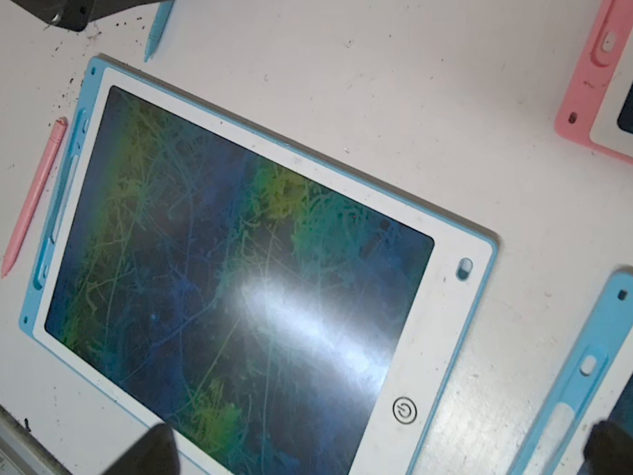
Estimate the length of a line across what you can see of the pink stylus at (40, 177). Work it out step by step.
Real size: about 12.3 cm
Opposite edges: (3, 276), (63, 117)
Size in pixels = sqrt((63 - 3)^2 + (276 - 117)^2) = 170 px
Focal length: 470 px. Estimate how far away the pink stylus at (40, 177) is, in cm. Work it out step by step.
Depth = focal length * real size / size in pixels = 470 * 12.3 / 170 = 34.0 cm
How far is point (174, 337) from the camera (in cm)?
28.9
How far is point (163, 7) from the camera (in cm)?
29.4
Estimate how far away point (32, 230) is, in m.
0.334
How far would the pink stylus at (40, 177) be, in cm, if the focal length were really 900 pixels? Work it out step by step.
Depth = focal length * real size / size in pixels = 900 * 12.3 / 170 = 65.1 cm
